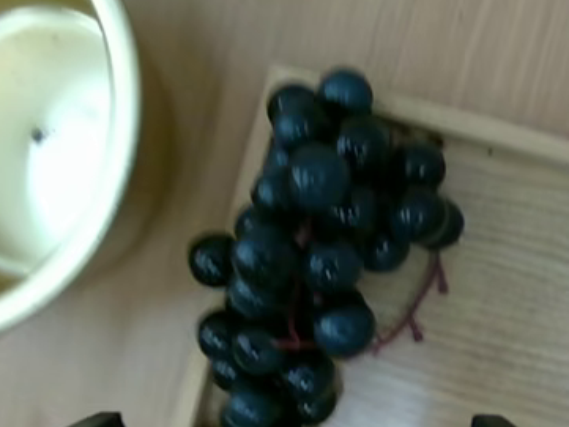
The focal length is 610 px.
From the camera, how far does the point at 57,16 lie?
0.994 ft

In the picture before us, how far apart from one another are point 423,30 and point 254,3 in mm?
76

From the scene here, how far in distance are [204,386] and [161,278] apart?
5.8cm

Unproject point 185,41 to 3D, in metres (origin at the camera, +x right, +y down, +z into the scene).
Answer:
(-0.043, -0.077, 0.292)

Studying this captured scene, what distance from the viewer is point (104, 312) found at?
0.292m

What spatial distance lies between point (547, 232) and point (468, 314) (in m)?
0.045

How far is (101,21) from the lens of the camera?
21.6 cm

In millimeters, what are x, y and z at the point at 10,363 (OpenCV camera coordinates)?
(-129, 72, 303)

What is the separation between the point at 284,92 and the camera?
0.773ft

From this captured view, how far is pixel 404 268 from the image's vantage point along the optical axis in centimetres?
24.5

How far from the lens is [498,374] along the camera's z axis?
9.13 inches

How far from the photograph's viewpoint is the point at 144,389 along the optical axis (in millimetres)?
284

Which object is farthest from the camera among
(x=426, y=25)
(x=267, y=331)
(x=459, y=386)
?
(x=426, y=25)

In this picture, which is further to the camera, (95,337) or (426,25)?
(95,337)

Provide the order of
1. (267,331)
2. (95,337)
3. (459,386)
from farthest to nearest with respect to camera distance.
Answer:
(95,337) > (459,386) > (267,331)

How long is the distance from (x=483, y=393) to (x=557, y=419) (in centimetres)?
3.1

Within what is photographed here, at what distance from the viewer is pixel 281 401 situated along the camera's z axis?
224mm

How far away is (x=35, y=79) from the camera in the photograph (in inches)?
12.10

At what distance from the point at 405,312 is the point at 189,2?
0.558 feet

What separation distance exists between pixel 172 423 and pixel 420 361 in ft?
0.345

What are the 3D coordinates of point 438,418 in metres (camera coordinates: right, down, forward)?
(0.063, 0.084, 0.237)

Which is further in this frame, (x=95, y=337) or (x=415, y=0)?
(x=95, y=337)

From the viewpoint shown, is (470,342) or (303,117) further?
(470,342)
